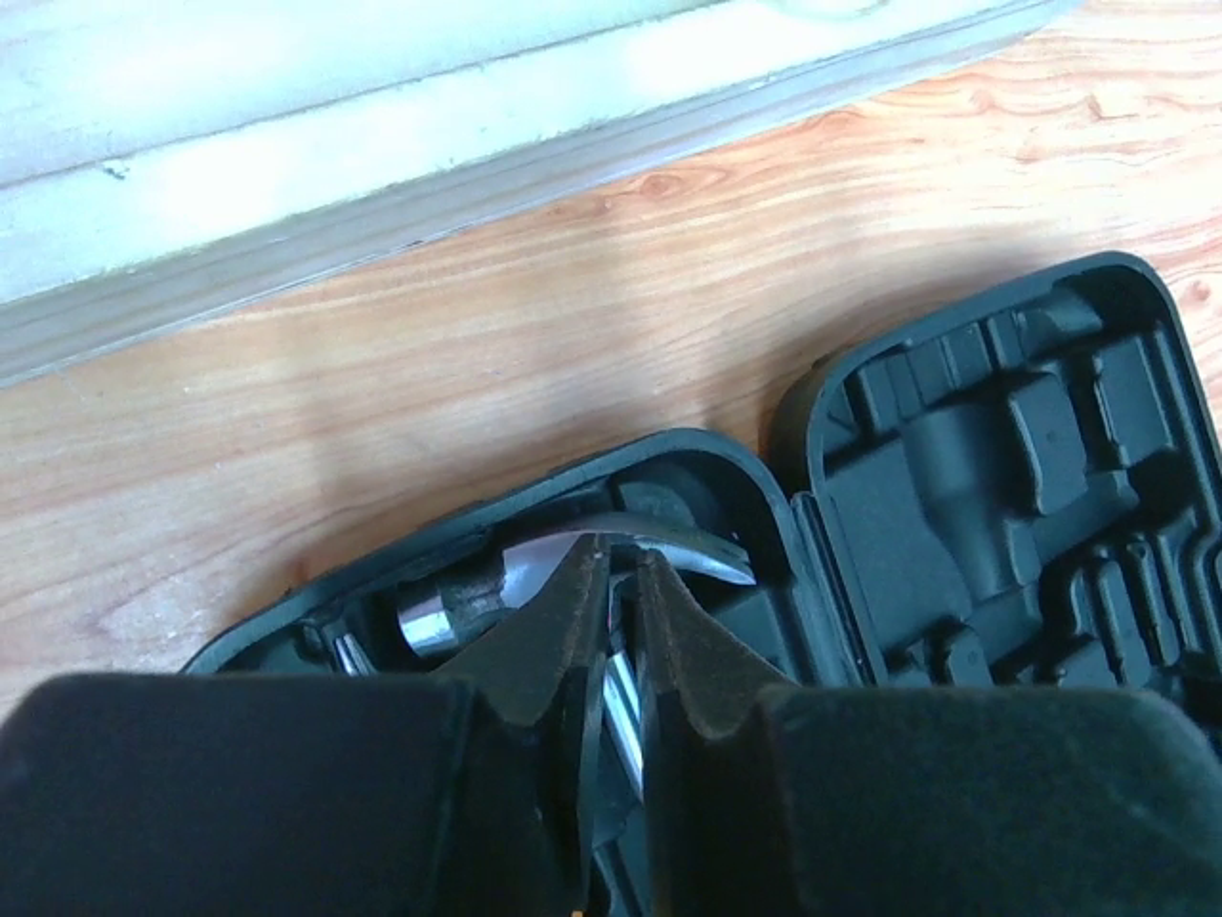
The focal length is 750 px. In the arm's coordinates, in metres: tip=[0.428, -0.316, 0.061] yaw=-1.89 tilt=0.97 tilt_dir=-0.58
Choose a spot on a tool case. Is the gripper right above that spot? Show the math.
Tool case: at (978, 507)
Where the gripper would land: (557, 544)
Error right in the picture ~ 0.122 m
Error up in the picture ~ 0.012 m
Picture right, in the arm's axes = (cos(yaw), sin(yaw)) = (cos(-1.89), sin(-1.89)) = (-0.314, -0.949)
Picture up, in the arm's axes = (-sin(yaw), cos(yaw)) = (0.949, -0.314)
Move = error right * picture right + error up * picture up = 0.122 * (-0.314, -0.949) + 0.012 * (0.949, -0.314) = (-0.027, -0.120) m
New position = tip + move = (0.428, -0.316) + (-0.027, -0.120) = (0.401, -0.436) m
Distance to move = sqrt((-0.027)**2 + (-0.120)**2) = 0.123 m
Lined up (within 0.02 m)? 0.123 >= 0.02, so no
